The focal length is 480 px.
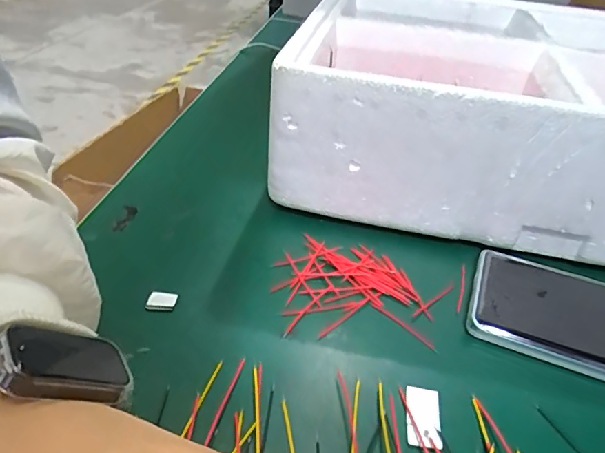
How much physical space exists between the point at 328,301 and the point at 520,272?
15.5 cm

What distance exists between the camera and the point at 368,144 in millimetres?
302

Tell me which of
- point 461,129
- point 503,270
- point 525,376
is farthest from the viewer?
point 503,270

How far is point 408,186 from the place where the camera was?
0.315 metres

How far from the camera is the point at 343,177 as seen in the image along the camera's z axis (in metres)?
0.318

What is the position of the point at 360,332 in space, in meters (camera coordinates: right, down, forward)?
(0.032, 0.059, 0.267)

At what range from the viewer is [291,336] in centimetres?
26.1

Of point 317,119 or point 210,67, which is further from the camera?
point 210,67

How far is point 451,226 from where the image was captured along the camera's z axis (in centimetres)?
32.4

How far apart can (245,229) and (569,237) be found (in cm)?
21.7

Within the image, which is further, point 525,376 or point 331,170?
point 331,170

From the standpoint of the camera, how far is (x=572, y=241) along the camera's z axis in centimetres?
31.7

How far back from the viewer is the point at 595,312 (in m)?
0.332

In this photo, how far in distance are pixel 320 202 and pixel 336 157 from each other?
0.036 m

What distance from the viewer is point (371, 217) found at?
331mm

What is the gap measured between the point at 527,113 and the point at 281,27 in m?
0.571

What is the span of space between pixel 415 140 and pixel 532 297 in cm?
15.6

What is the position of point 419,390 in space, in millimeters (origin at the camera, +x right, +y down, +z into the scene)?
(58, 81, 238)

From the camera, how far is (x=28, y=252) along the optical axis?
197mm

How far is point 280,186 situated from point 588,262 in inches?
8.49

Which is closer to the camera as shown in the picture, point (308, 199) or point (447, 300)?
point (447, 300)

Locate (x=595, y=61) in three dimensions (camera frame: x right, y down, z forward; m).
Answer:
(0.240, -0.136, 0.393)

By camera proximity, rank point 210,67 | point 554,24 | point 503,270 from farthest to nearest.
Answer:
1. point 210,67
2. point 554,24
3. point 503,270
